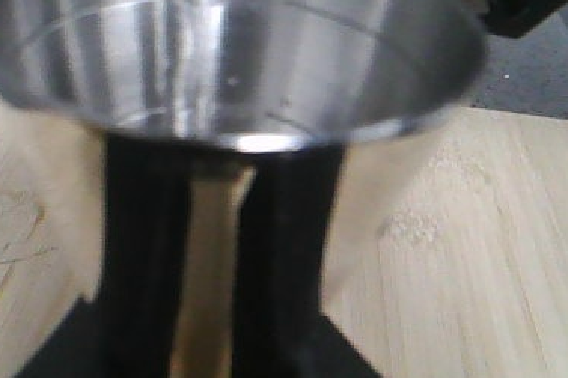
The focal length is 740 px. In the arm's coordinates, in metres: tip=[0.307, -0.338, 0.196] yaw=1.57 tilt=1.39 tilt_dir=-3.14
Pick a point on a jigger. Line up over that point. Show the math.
Jigger: pixel (231, 94)
Where the gripper would land: (194, 311)
Gap right in the image ≈ 0.003 m
Gap up in the image ≈ -0.010 m, after correcting for the viewing angle (in raw pixels, the point is above the landing spot)
Image right, in the arm's axes = (cos(yaw), sin(yaw)) = (cos(1.57), sin(1.57)) = (0.001, 1.000)
Image up, in the arm's axes = (-sin(yaw), cos(yaw)) = (-1.000, 0.001)
Move = gap right * image right + gap up * image up = 0.003 * (0.001, 1.000) + (-0.010) * (-1.000, 0.001) = (0.010, 0.003) m
Goal = tip + move = (0.307, -0.338) + (0.010, 0.003) = (0.317, -0.335) m
Length of the move = sqrt(0.010^2 + 0.003^2) = 0.010 m
Already lined up (within 0.02 m)? 0.010 < 0.02, so yes
